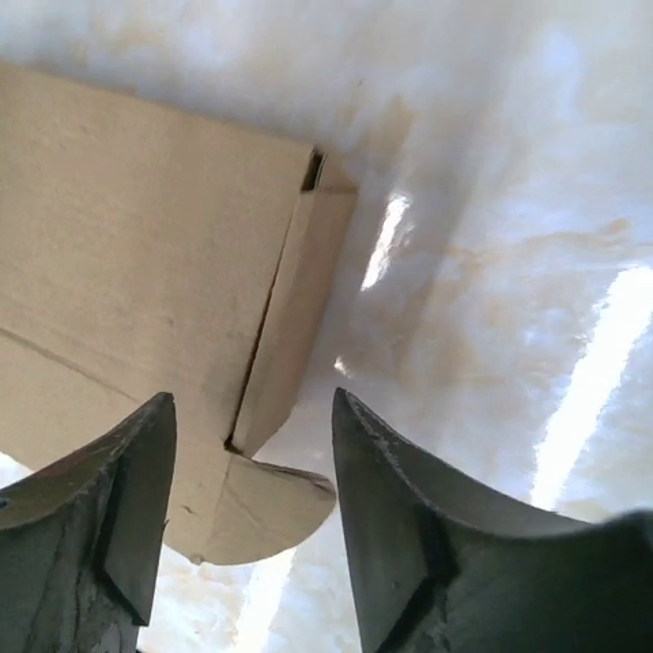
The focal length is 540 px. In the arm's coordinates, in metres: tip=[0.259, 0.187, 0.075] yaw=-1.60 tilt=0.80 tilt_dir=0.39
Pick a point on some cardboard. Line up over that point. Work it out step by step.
Cardboard: pixel (94, 250)
Going straight down, the gripper lands at: (278, 387)
Gap right in the picture ≈ -0.060 m
Gap up in the picture ≈ 0.041 m
Picture right, in the arm's axes = (cos(yaw), sin(yaw)) = (cos(-1.60), sin(-1.60)) = (-0.029, -1.000)
Picture up, in the arm's axes = (-sin(yaw), cos(yaw)) = (1.000, -0.029)
Move = gap right × picture right + gap up × picture up = -0.060 × (-0.029, -1.000) + 0.041 × (1.000, -0.029) = (0.043, 0.059) m
Goal = tip + move = (0.259, 0.187) + (0.043, 0.059) = (0.302, 0.246) m
Distance to move = √(0.043² + 0.059²) = 0.073 m
Lined up to begin with (within 0.02 m)? 0.073 ≥ 0.02, so no
